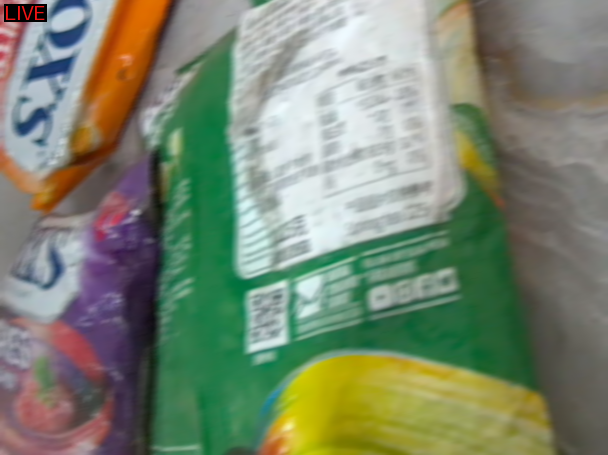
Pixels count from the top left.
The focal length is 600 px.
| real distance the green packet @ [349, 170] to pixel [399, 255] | 20 mm |
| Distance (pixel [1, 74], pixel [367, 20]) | 197 mm |
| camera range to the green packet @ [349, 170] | 117 mm |
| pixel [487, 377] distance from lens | 97 mm |
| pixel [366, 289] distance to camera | 112 mm |
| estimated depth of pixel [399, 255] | 108 mm |
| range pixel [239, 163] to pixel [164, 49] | 122 mm |
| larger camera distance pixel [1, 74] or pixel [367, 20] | pixel [1, 74] |
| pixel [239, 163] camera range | 144 mm |
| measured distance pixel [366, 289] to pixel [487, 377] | 26 mm |
